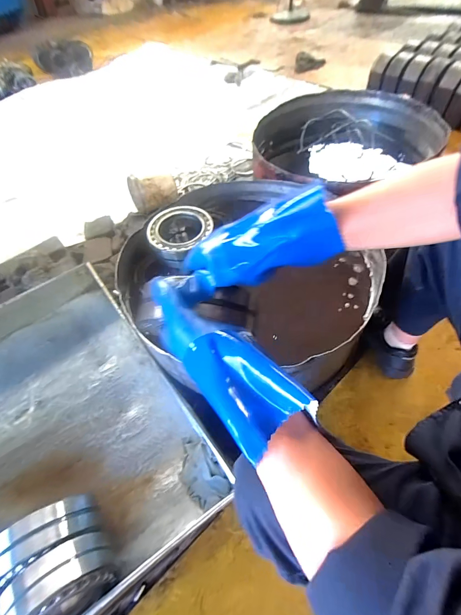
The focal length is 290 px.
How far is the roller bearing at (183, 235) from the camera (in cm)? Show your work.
Edges: (206, 211), (162, 260)
Real size: about 17.0 cm
Size in pixels = sqrt((206 - 162)^2 + (260 - 211)^2) = 66 px
Depth = focal length * real size / size in pixels = 290 * 17.0 / 66 = 74.7 cm
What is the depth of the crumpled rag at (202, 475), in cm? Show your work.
Edges: (185, 440), (221, 500)
Real size: about 14.4 cm
Size in pixels = sqrt((221 - 185)^2 + (500 - 440)^2) = 70 px
Depth = focal length * real size / size in pixels = 290 * 14.4 / 70 = 59.7 cm
